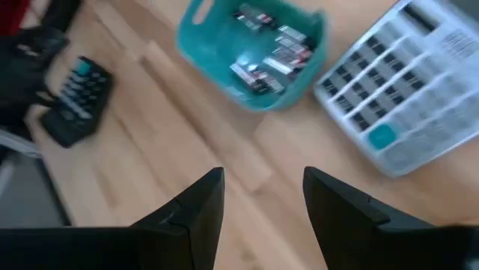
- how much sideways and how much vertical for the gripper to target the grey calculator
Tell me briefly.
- About 4.6 in right and 0.7 in up.
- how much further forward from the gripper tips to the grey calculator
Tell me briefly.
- Something like 4.2 in.
